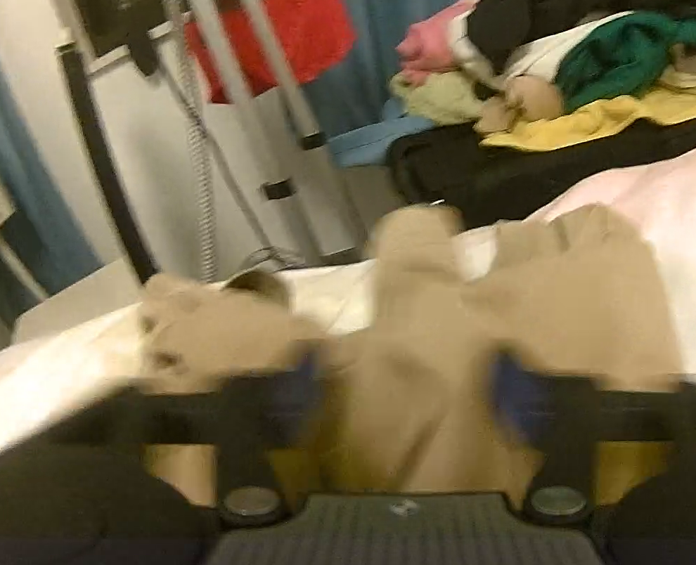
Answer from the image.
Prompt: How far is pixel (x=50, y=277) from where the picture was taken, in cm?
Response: 168.7

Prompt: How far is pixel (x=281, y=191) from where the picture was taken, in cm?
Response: 87.0

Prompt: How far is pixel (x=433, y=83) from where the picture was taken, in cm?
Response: 100.8

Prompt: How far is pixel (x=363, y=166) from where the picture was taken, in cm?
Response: 106.3

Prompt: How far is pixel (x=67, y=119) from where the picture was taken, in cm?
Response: 150.1

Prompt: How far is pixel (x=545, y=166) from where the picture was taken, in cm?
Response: 73.6

